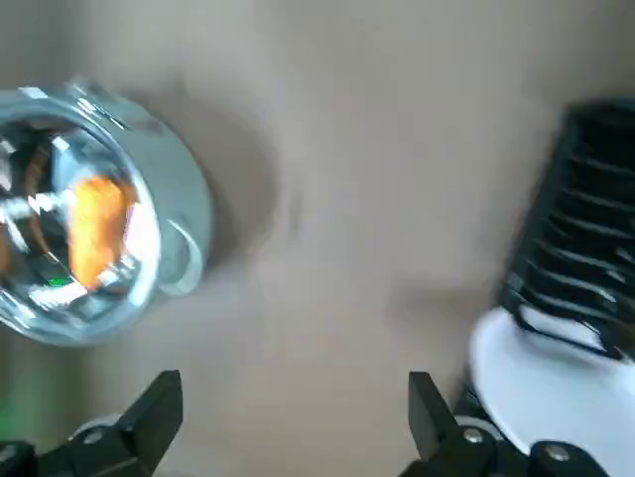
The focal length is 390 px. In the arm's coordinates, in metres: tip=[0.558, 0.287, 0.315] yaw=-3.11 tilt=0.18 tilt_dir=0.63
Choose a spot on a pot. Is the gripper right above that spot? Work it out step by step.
Pot: at (177, 184)
Where the gripper would land: (351, 231)
Error right in the picture ≈ -0.179 m
Error up in the picture ≈ 0.058 m
Picture right, in the arm's axes = (cos(yaw), sin(yaw)) = (cos(-3.11), sin(-3.11)) = (-1.000, -0.032)
Picture up, in the arm's axes = (-sin(yaw), cos(yaw)) = (0.032, -1.000)
Move = error right × picture right + error up × picture up = -0.179 × (-1.000, -0.032) + 0.058 × (0.032, -1.000) = (0.181, -0.052) m
Goal = tip + move = (0.558, 0.287) + (0.181, -0.052) = (0.739, 0.235) m
Length of the move = √(0.181² + (-0.052)²) = 0.188 m
Lined up (within 0.02 m)? 0.188 ≥ 0.02, so no
